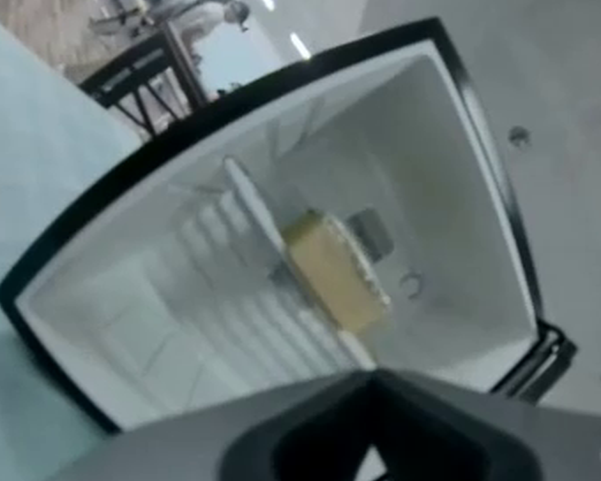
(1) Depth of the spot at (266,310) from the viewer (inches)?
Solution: 16.3 inches
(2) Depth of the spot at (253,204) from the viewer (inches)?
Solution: 9.0 inches
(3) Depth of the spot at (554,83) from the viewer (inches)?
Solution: 51.0 inches
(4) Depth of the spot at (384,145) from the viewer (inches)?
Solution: 12.5 inches
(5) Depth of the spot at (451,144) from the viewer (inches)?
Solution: 8.5 inches
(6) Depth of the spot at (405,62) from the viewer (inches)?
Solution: 7.5 inches
